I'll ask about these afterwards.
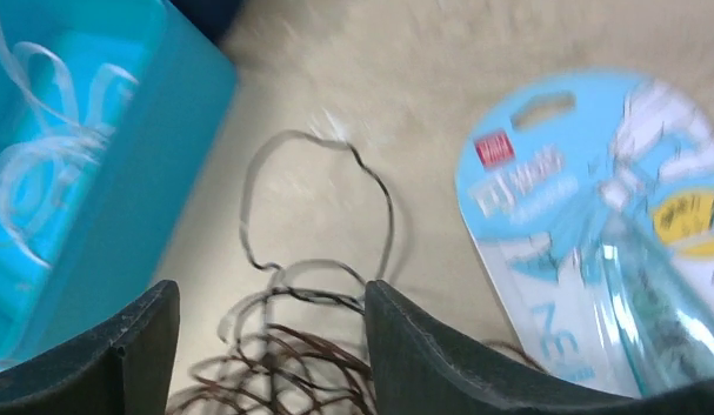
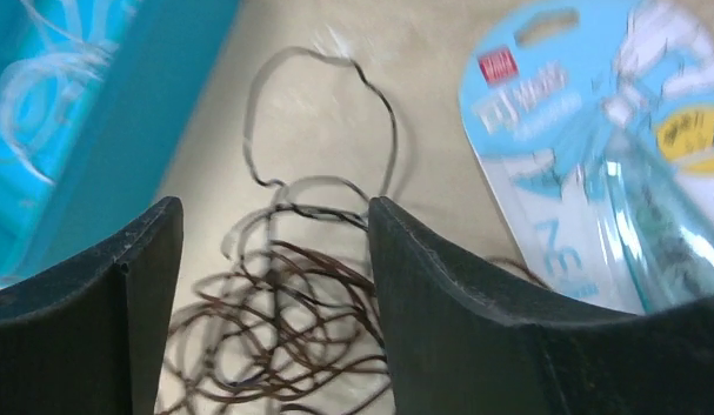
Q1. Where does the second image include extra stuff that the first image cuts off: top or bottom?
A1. bottom

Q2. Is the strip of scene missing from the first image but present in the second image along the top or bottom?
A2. bottom

